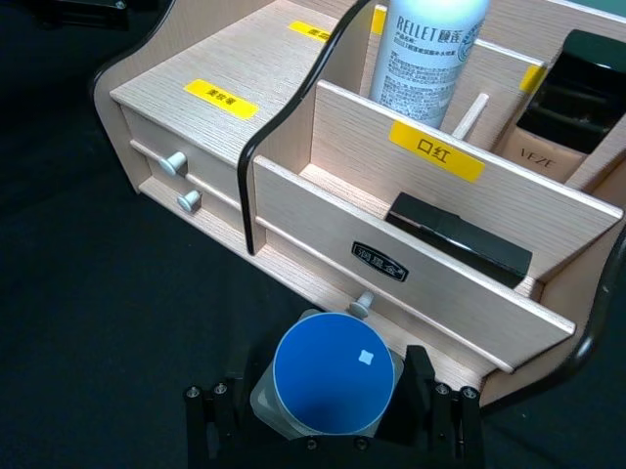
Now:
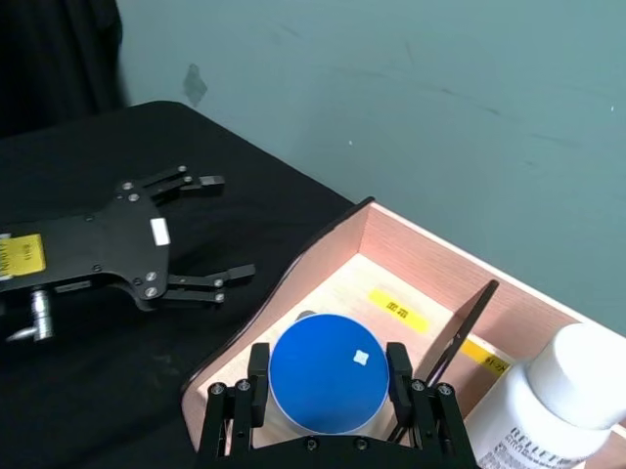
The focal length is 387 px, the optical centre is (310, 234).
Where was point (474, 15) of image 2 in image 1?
out of view
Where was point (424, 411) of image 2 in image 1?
on the gripper
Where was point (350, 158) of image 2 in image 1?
out of view
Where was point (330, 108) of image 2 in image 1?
out of view
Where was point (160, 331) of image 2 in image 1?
[91, 113]
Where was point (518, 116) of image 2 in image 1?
out of view
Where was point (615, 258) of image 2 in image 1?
out of view
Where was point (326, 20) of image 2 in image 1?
out of view
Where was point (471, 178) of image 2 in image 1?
out of view
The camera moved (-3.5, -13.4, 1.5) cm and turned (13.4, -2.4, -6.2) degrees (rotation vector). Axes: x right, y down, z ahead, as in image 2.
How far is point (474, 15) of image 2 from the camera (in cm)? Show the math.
In image 1: out of view, so can't triangulate
Depth by eye ≈ 34.0 cm
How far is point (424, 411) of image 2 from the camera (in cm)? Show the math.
In image 1: it moves with the camera, so can't triangulate
Depth by eye ≈ 13.0 cm
